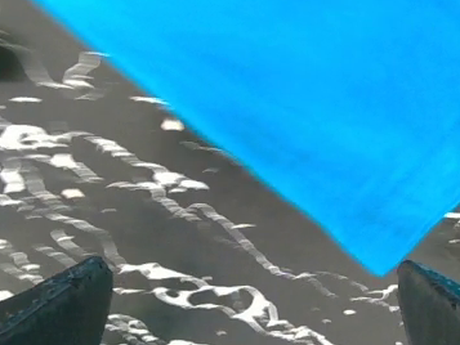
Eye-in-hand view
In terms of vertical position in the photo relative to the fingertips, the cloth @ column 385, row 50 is further up.
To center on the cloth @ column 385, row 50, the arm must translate right.
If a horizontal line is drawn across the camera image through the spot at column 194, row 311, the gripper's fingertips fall above it.
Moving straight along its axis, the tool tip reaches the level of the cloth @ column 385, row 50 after 9.0 cm.
